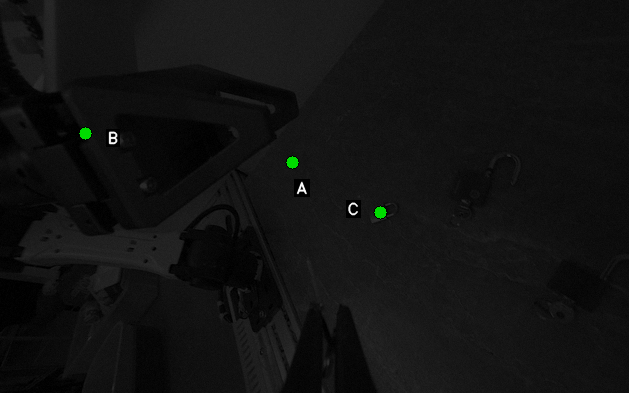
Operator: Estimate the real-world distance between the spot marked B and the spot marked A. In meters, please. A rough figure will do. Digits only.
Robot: 0.47
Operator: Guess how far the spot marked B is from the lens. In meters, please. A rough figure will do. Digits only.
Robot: 0.11
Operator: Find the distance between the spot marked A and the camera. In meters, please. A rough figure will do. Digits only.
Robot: 0.57
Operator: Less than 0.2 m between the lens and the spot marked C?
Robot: no
